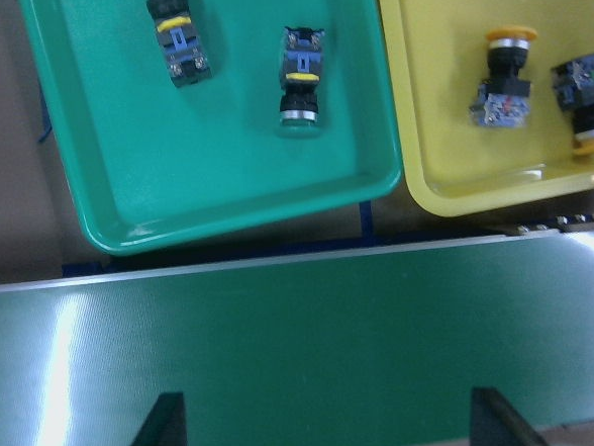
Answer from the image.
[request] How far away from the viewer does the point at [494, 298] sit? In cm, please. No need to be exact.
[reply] 34 centimeters
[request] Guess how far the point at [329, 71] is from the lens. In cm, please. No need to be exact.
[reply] 38 centimeters
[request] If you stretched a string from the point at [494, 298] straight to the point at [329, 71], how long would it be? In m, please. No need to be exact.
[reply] 0.21 meters
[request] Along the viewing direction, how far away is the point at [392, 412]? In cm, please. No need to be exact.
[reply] 34 centimeters
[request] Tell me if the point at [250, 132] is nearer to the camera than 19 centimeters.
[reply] no
